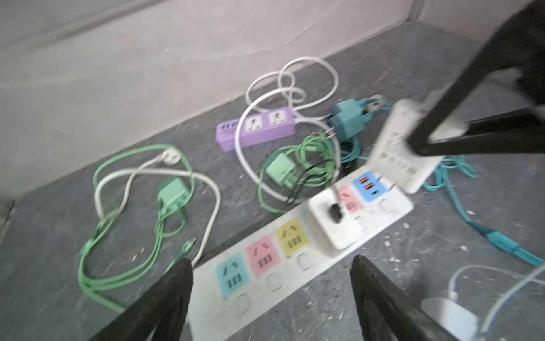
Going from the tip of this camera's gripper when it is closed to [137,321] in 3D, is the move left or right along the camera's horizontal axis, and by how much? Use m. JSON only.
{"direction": "left", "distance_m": 0.038}

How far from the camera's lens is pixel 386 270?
23.6cm

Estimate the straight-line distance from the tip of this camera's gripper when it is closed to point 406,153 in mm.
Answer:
132

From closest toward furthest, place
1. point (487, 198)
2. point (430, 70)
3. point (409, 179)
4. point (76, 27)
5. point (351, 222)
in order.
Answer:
point (409, 179) < point (351, 222) < point (487, 198) < point (76, 27) < point (430, 70)

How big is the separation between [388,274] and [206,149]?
1.205ft

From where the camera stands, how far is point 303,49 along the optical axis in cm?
52.2

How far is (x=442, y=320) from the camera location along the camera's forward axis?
18.3 centimetres

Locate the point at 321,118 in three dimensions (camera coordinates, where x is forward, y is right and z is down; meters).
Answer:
(0.390, 0.099, -0.081)

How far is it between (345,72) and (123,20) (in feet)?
1.559

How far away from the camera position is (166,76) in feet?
1.399

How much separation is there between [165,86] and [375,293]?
510 mm

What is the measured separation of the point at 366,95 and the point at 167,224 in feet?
1.523

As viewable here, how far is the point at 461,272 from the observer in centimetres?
22.3

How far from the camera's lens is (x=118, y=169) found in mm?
420

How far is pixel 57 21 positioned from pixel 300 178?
1.539 feet

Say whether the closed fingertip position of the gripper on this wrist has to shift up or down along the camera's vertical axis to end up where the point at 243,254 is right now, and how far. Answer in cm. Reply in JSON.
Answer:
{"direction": "down", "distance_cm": 6.0}

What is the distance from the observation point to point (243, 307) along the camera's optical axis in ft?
0.703

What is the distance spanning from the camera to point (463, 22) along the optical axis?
1.659 ft

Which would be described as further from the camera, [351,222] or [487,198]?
[487,198]

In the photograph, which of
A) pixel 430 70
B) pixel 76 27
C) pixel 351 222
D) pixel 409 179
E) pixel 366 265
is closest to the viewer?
pixel 366 265

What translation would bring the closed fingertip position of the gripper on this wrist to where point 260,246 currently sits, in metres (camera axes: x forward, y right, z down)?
(0.152, -0.015, 0.052)

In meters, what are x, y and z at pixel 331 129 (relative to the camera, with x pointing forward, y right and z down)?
(0.340, 0.104, -0.054)

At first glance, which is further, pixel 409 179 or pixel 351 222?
pixel 351 222

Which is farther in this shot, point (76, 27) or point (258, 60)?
point (258, 60)

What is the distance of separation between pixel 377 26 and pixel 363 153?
0.462m

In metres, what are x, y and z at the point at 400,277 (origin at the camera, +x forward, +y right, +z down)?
(0.230, 0.155, 0.130)

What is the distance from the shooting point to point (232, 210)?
0.319 meters
